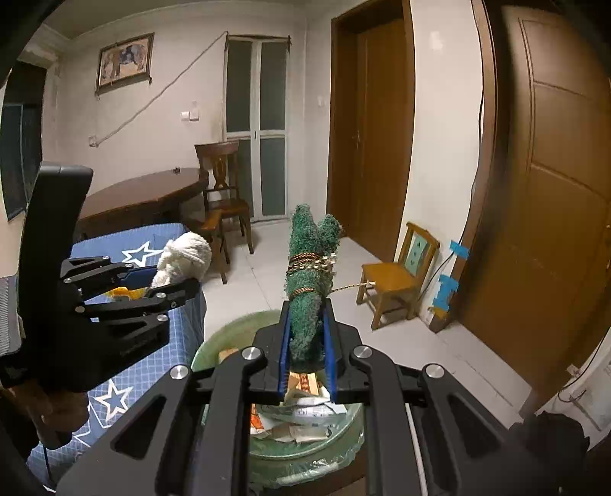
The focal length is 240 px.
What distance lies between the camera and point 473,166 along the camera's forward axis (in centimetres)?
78.9

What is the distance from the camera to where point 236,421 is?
0.161ft

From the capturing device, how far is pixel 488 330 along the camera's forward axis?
994mm

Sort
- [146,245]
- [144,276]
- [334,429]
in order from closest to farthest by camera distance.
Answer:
[144,276] → [334,429] → [146,245]

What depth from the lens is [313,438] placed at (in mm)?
264

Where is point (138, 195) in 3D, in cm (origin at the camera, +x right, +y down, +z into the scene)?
(-95.4, -32.0, 104.3)

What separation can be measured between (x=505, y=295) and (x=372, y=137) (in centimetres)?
142.6

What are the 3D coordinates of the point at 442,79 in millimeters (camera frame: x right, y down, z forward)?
(655, -842, 764)

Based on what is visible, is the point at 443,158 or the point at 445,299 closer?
the point at 443,158

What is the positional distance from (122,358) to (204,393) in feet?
0.18

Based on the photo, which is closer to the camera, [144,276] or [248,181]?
[144,276]

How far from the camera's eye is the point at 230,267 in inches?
68.64

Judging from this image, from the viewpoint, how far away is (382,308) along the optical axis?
1146 mm

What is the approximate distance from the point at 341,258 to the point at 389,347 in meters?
0.93

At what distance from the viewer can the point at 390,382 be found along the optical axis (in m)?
0.06

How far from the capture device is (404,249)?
4.115 ft

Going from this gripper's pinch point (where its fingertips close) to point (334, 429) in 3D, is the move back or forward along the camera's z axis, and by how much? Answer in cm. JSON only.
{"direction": "forward", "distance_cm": 13.9}

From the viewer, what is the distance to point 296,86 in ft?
6.45

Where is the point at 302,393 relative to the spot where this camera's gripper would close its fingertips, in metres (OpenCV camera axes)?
(-0.008, 0.175, 0.175)

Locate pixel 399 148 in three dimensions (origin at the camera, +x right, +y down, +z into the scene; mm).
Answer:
(622, -698, 1390)

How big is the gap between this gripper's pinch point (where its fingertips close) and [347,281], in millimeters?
1519

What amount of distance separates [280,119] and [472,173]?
1.94m

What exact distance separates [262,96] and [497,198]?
2.19m

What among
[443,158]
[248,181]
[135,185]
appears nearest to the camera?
[443,158]

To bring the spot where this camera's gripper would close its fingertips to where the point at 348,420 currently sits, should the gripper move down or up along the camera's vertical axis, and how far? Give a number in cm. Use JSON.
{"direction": "down", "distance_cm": 16.5}

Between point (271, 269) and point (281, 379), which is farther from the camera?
point (271, 269)

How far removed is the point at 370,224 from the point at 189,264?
5.958 ft
